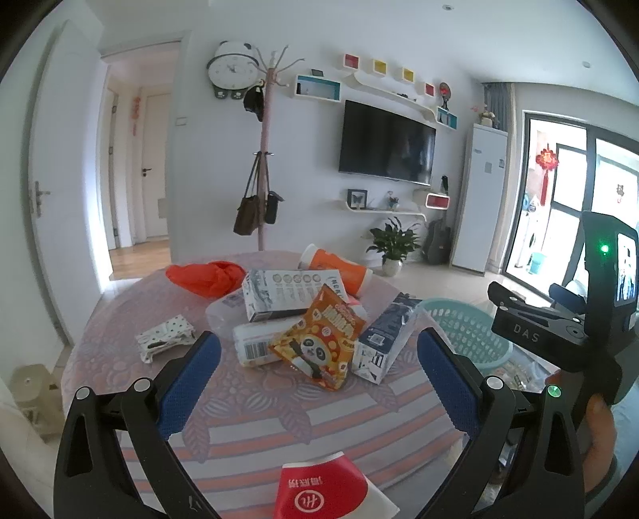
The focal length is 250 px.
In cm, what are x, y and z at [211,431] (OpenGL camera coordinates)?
(-9.8, -15.2, -17.0)

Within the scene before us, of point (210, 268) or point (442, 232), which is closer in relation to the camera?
point (210, 268)

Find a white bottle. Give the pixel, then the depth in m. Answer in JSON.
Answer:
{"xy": [256, 345], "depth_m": 0.235}

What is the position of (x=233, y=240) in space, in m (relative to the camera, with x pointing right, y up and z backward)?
(-0.638, 0.180, -1.742)

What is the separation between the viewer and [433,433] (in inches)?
6.99

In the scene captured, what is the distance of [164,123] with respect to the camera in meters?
2.184

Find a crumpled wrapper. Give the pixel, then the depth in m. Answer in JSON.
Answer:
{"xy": [164, 337], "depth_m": 0.254}

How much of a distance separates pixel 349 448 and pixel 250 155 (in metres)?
1.737

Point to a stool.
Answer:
[32,387]

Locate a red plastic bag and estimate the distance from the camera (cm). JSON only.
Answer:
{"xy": [204, 276], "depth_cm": 34.3}

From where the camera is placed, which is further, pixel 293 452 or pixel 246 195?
pixel 246 195

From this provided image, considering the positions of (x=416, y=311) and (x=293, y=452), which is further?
(x=416, y=311)

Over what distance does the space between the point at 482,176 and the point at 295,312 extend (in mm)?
2675

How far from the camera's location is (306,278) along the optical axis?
304 millimetres

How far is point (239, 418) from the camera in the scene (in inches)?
7.47

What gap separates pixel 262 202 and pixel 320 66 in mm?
1192

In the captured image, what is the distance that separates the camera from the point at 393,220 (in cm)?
222.2

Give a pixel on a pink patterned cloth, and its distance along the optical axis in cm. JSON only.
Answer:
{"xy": [248, 403], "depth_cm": 20.6}

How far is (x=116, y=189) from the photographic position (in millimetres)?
2090

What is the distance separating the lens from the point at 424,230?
244.0 cm

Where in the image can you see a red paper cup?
(324, 489)

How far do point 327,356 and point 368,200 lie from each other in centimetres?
198.5

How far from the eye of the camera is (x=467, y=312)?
552mm
